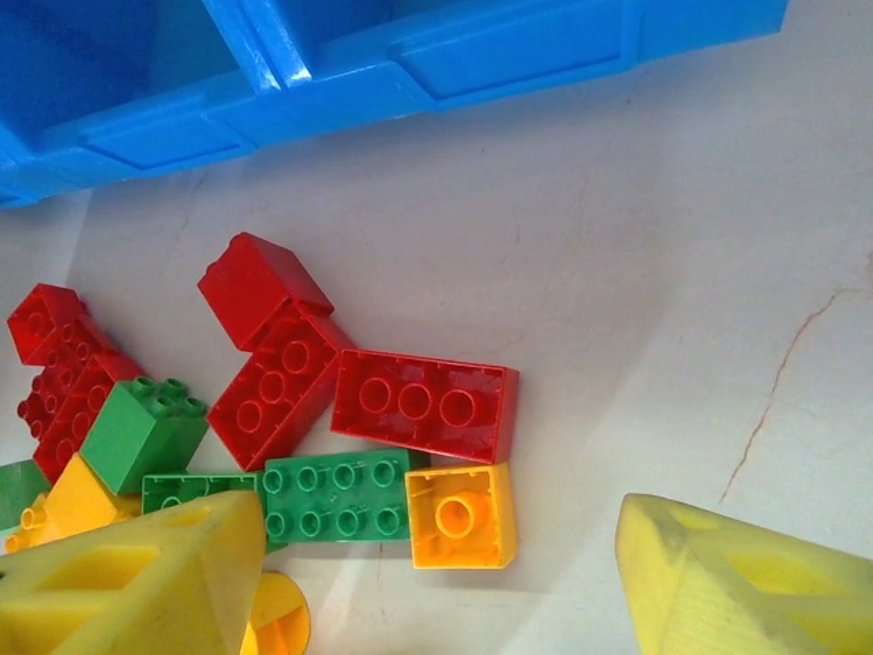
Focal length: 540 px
Q1. Judging by the image, how wide do you think the red brick located at (x=423, y=403) is, in cm? Answer in JSON.
A1. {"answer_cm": 3.1}

Q2. I'd like the distance from the camera to the green plate. Answer in cm. Answer in JSON.
A2. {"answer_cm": 19.6}

Q3. Estimate depth: the yellow brick located at (x=461, y=516). Answer in cm. Answer in JSON.
A3. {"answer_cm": 18.0}

Q4. Next: overall length of the red brick located at (x=423, y=403). Answer in cm. Answer in JSON.
A4. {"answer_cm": 6.5}

Q5. What does the yellow brick located at (x=461, y=516) measure across, in cm? Answer in JSON.
A5. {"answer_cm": 3.5}

Q6. Please determine how far apart the yellow brick located at (x=461, y=516) and the red brick located at (x=423, y=403) are. Answer in cm. Answer in JSON.
A6. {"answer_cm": 4.0}

